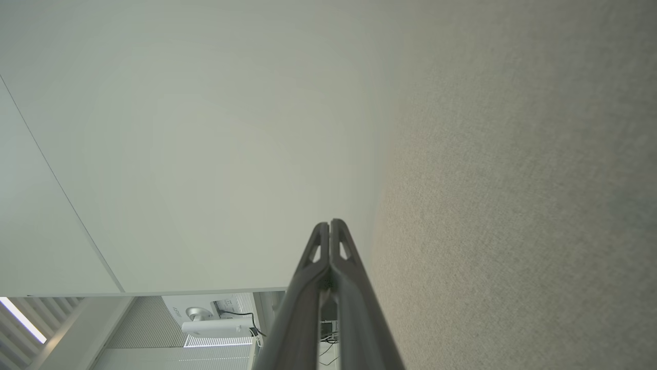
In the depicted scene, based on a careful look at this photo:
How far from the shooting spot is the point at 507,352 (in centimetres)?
16.0

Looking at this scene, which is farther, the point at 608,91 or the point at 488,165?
the point at 488,165

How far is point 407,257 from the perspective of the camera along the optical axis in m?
0.31

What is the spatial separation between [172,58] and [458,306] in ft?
1.94

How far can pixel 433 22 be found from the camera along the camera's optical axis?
0.801 feet

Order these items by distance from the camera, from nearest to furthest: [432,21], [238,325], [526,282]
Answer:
[526,282] < [432,21] < [238,325]

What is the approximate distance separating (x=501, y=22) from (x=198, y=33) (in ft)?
1.59

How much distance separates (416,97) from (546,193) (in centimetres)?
19.8

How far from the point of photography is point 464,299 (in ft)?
0.66

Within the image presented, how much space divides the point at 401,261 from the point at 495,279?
168mm

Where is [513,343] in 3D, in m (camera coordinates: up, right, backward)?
(-0.086, 0.116, -0.155)

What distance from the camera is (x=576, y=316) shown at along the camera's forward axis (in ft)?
0.39

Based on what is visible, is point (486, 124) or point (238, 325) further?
point (238, 325)

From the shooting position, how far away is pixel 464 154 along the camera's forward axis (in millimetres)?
196

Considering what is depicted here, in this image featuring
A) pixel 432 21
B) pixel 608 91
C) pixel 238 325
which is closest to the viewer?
pixel 608 91

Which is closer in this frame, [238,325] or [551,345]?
[551,345]

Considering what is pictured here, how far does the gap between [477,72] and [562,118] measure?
8.0 centimetres

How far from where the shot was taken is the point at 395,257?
357 mm

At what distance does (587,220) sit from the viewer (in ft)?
0.37

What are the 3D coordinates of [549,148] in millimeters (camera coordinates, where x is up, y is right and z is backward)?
(30, 115, -128)

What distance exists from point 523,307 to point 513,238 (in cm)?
4.1

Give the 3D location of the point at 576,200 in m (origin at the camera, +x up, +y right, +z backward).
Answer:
(0.003, 0.118, -0.116)

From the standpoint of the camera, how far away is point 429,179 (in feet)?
0.82
